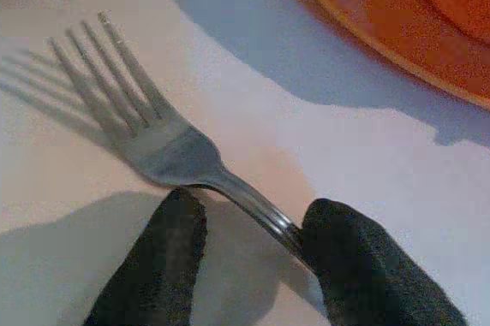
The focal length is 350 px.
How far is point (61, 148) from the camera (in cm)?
11.1
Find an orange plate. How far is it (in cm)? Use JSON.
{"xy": [435, 59], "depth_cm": 13.6}
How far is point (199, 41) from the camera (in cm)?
14.0
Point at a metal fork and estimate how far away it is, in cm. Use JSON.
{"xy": [163, 146], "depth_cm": 11.3}
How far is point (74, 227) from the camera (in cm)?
10.0
